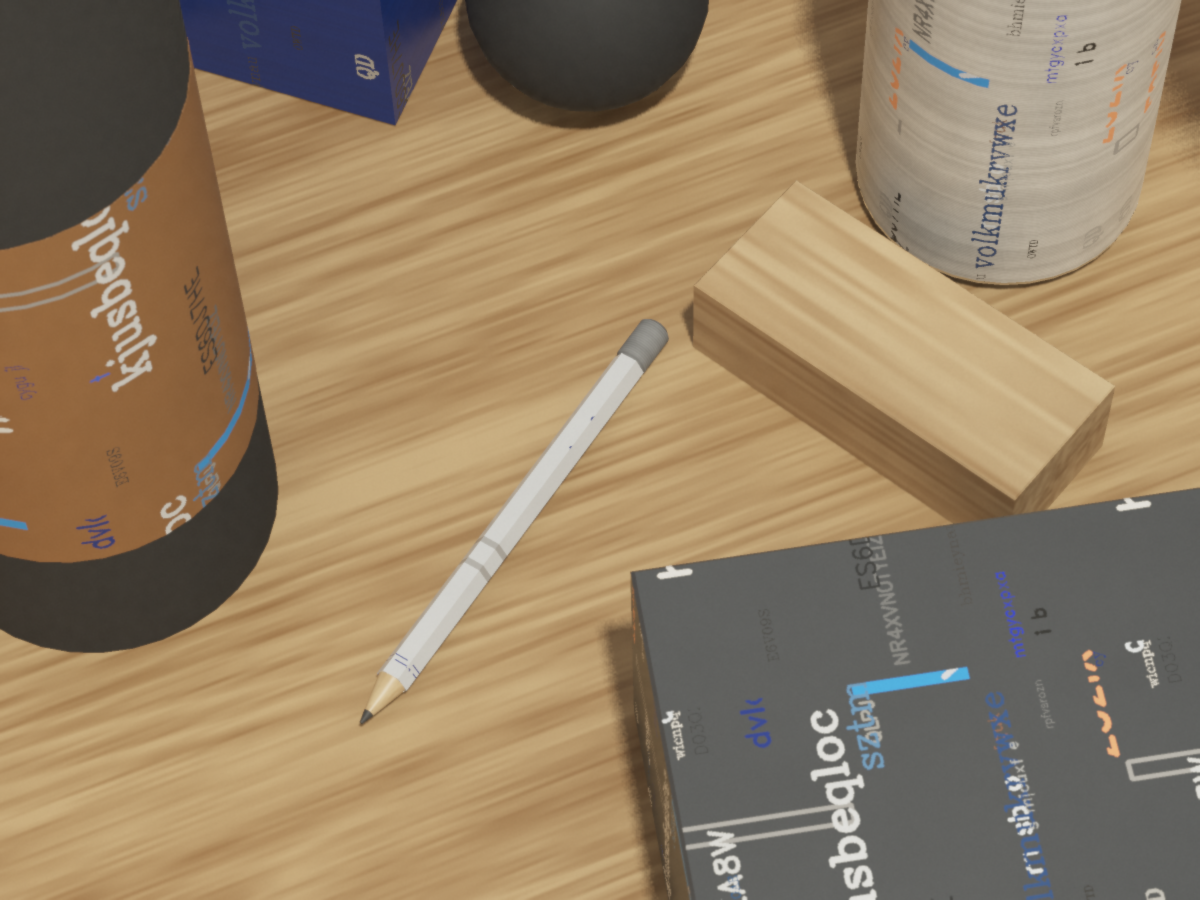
1. Give me the depth of the point at <732, 298>.
Options: 355 mm | 704 mm
704 mm
2. Estimate the distance from the camera to the pencil @ <516, 515>.
Options: 348 mm | 698 mm | 173 mm | 86 mm
698 mm
3. Give me the range from the camera to the point at <45, 820>.
Options: 671 mm | 163 mm | 262 mm | 419 mm
671 mm
4. Please determine whether the point at <73, 501> is closer to the camera than the point at <253, 303>.
Options: Yes | No
Yes
5. Which one's nearer, the point at <1056, 741> or the point at <492, 327>?
Options: the point at <492, 327> | the point at <1056, 741>
the point at <1056, 741>
6. If I drew a straight line from the point at <492, 327> to the block @ <898, 363>, how long would it be?
Options: 179 mm | 97 mm | 331 mm
97 mm
7. Could you estimate how far the block @ <898, 363> is from the camera?
Options: 2988 mm | 694 mm | 1440 mm
694 mm
